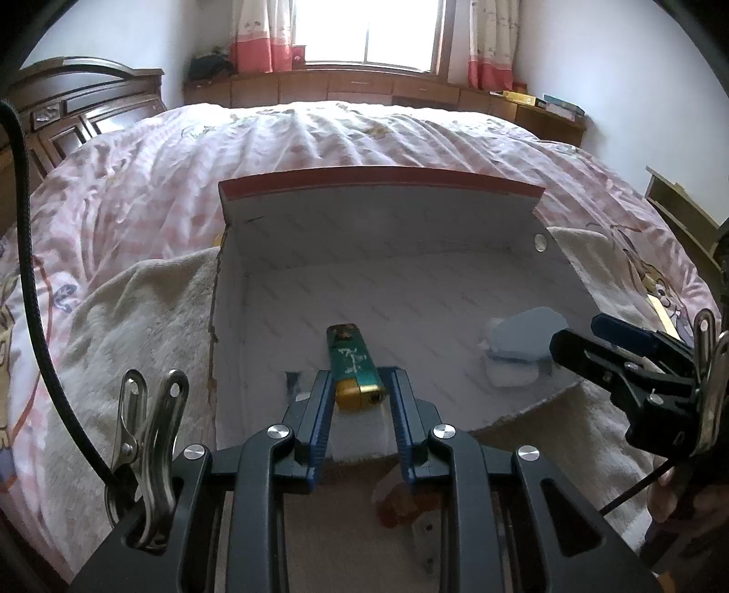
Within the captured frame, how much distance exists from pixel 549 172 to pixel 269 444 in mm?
656

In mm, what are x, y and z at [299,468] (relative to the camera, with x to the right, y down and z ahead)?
(-18, 45, 68)

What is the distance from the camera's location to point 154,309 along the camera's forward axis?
0.196m

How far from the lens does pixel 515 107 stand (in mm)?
1650

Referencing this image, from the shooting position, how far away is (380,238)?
0.234m

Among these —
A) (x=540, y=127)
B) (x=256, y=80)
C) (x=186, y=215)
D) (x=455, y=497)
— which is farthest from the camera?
(x=540, y=127)

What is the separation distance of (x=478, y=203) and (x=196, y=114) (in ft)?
3.327

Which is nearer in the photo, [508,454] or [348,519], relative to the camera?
[508,454]

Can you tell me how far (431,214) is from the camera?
222mm

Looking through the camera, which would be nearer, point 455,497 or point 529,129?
point 455,497

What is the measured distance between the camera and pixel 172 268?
218mm

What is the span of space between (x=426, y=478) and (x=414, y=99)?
254.5 centimetres

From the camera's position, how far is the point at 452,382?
187 mm

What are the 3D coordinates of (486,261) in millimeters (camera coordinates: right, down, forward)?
(124, -47, 266)

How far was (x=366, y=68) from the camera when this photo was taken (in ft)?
5.848

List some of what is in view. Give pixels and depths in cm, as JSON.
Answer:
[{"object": "green-and-gold lighter", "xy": [353, 367], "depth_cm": 14.2}, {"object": "open white box", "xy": [378, 219], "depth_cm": 21.6}]

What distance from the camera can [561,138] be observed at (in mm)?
1603

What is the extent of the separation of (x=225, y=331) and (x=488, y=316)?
0.203m
